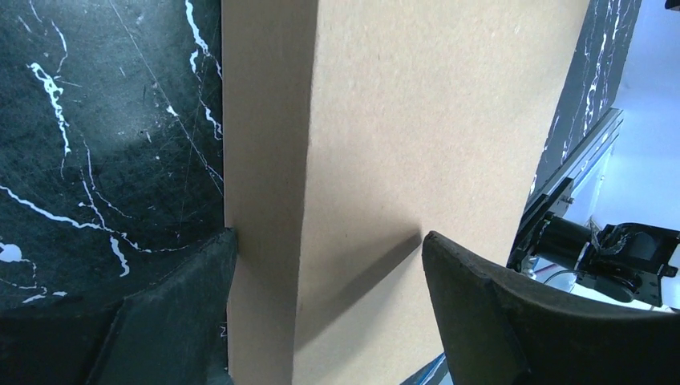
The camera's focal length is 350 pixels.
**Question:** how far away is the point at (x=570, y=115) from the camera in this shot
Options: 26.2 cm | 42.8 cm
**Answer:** 42.8 cm

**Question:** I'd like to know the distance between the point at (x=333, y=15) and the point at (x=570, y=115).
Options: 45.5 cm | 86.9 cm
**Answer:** 45.5 cm

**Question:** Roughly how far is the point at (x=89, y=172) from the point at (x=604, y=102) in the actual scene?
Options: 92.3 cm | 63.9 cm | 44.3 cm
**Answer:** 63.9 cm

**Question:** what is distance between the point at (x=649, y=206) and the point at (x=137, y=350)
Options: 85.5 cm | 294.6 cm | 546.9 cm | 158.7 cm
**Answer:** 85.5 cm

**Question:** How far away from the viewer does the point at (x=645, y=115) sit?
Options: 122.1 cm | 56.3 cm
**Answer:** 56.3 cm

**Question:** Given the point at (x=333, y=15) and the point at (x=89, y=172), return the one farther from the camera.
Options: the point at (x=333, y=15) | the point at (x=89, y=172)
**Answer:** the point at (x=89, y=172)

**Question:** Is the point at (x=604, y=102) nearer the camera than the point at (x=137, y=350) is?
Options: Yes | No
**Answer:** No

